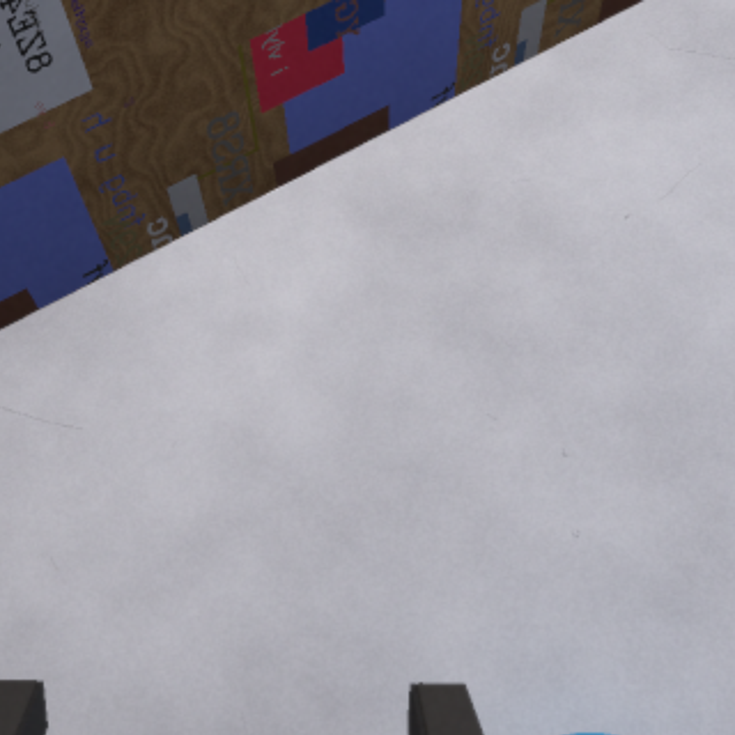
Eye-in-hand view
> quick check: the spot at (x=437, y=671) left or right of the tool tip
right
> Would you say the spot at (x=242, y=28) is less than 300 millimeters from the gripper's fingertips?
no
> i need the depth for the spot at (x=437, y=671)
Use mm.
182 millimeters
